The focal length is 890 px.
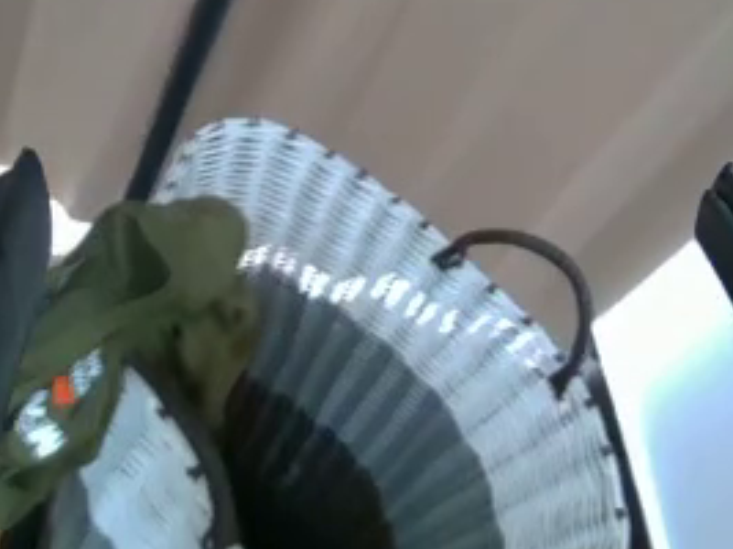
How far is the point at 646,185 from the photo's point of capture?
112.2 centimetres

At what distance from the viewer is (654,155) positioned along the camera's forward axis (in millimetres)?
1083

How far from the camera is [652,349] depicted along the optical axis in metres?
1.211

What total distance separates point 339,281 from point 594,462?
268 millimetres

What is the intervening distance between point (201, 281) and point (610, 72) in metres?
0.631

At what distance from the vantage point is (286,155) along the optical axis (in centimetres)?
74.8

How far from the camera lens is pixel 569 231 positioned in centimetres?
118.8

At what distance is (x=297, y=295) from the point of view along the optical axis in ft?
2.727

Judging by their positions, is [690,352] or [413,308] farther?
[690,352]

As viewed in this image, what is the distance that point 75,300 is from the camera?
521mm

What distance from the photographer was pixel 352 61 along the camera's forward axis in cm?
102.2

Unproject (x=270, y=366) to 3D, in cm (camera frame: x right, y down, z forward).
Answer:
(-9.8, 9.4, 91.1)

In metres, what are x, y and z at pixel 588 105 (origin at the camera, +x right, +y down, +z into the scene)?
(0.258, -0.196, 1.044)

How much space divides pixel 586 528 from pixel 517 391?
121 mm

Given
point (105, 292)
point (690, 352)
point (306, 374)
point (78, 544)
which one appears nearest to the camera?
point (105, 292)

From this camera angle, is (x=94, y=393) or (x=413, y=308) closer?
(x=94, y=393)

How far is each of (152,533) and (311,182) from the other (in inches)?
12.45

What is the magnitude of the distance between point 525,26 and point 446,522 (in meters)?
0.527

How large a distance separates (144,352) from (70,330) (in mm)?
46

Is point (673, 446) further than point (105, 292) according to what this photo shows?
Yes

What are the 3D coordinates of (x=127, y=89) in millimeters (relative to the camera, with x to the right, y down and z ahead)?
(-274, -212, 1003)

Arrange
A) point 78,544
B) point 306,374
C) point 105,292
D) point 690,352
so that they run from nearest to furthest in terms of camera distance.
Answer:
point 105,292, point 78,544, point 306,374, point 690,352

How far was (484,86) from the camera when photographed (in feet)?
3.389
